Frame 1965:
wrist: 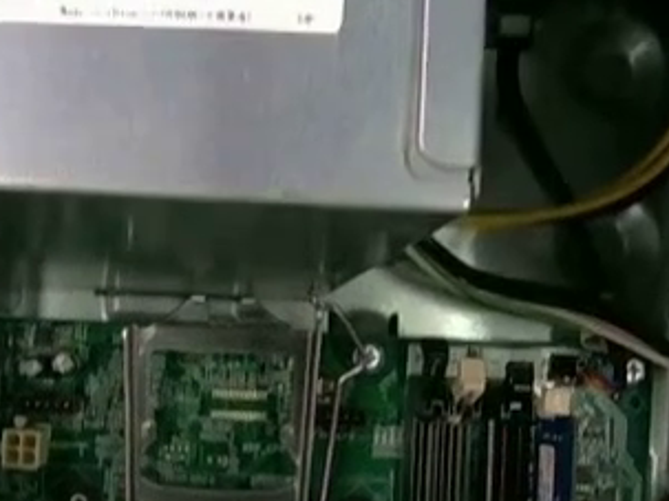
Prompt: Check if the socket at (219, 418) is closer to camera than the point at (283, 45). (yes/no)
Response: No

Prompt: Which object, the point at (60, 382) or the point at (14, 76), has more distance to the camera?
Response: My answer is the point at (60, 382).

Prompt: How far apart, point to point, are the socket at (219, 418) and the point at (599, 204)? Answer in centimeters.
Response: Approximately 10.8cm.

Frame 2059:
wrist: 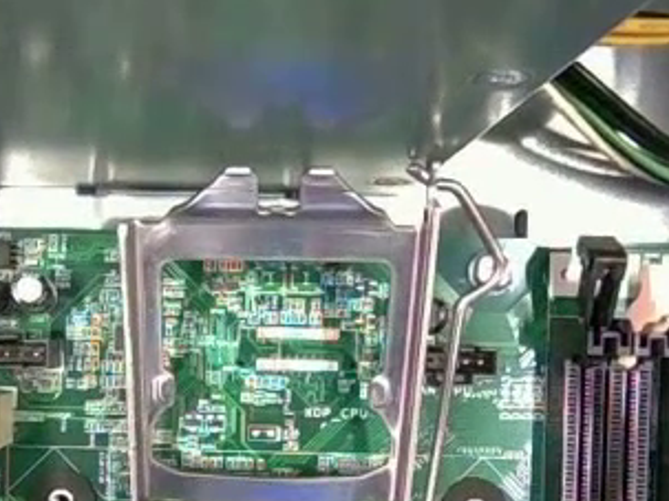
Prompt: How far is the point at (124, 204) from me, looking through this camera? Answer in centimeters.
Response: About 16.1cm.

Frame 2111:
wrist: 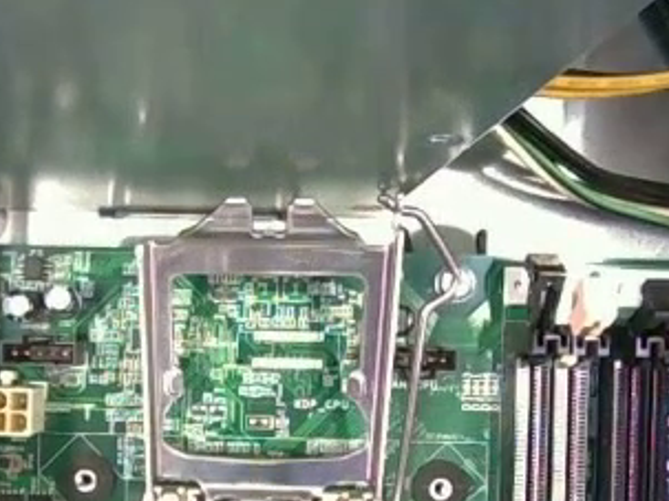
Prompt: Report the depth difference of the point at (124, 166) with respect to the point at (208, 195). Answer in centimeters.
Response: -2.6cm, approximately.

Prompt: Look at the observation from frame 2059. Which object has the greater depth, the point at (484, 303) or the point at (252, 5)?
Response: Looks like the point at (484, 303).

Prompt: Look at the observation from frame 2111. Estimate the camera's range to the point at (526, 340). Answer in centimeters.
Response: 18.6cm.

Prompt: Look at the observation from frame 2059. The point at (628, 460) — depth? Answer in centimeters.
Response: 15.8cm.

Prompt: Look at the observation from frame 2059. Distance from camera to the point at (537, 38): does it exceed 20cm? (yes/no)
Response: No

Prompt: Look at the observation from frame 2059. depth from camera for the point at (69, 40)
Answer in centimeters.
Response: 8.2cm, roughly.

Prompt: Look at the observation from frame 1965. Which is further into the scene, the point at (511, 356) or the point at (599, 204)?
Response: It would be the point at (511, 356).

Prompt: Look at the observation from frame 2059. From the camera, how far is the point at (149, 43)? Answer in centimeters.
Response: About 8.3cm from the camera.

